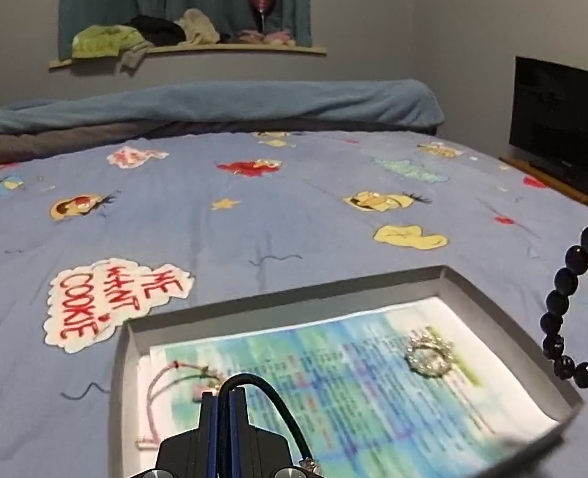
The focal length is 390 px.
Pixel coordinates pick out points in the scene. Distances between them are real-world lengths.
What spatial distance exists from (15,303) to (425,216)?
0.550m

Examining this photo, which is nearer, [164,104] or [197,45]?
[164,104]

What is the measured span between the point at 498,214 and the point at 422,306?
0.374m

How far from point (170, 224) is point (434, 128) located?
111.2 cm

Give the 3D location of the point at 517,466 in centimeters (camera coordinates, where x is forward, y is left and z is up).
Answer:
(18.7, -15.2, -13.2)

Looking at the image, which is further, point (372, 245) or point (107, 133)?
point (107, 133)

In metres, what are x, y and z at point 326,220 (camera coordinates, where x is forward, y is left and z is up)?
(0.529, -0.044, 0.025)

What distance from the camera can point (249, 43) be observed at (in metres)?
2.301

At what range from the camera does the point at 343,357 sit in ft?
0.934

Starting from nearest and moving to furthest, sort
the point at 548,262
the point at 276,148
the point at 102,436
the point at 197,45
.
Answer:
1. the point at 102,436
2. the point at 548,262
3. the point at 276,148
4. the point at 197,45

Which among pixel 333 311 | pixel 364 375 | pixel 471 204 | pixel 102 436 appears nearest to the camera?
pixel 102 436

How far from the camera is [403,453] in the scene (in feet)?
0.678

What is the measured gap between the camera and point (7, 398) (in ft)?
0.687

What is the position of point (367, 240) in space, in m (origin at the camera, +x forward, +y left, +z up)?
(0.475, -0.091, -0.001)

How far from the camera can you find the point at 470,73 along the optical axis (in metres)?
1.919

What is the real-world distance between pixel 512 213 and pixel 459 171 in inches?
9.37

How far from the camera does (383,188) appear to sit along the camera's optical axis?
67.7 centimetres

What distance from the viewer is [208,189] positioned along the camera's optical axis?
636 millimetres

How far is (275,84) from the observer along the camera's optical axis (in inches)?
46.79

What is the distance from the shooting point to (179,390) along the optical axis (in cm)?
24.4

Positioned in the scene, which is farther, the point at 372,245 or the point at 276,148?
the point at 276,148

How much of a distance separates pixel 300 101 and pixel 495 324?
1.010 meters

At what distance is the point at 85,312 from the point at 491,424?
351 mm
